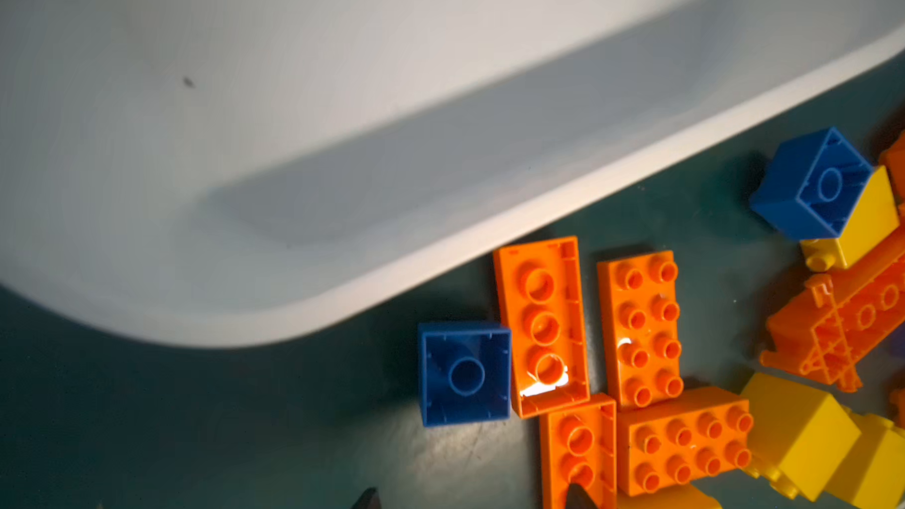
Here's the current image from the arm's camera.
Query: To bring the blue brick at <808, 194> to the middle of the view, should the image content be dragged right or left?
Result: left
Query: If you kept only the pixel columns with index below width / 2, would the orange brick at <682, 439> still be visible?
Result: no
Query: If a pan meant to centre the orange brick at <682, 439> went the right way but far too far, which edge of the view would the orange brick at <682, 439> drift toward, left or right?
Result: left
